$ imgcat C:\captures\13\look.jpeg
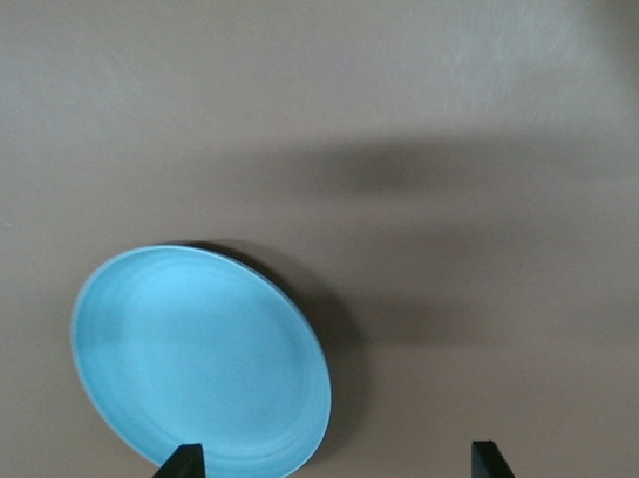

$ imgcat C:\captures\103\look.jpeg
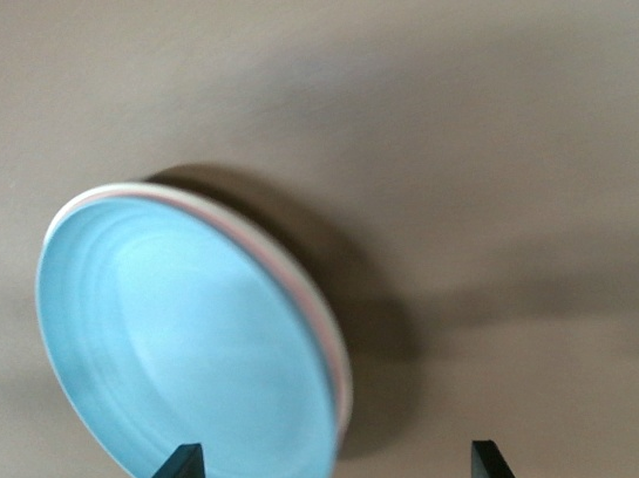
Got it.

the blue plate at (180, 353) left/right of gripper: left
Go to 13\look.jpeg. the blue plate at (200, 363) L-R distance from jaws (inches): 4.6 to the left
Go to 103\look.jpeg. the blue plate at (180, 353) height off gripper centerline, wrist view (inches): 0.2 up
